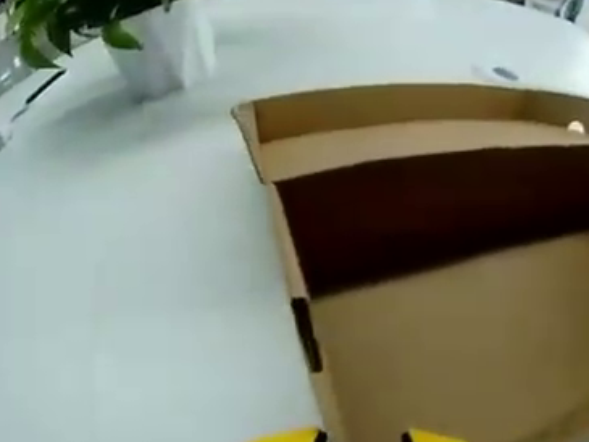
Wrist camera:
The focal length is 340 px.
Say whether the open shoe box @ 476,318 is located less than 0.3 meters from the camera that shot this.
Yes

what depth is the spot at 228,71 at
0.434 meters

How far away from the viewer does the spot at 123,62 sit?
0.369 meters

Which object, the spot at 421,271 or the spot at 523,165, has more distance to the camera?
The spot at 421,271

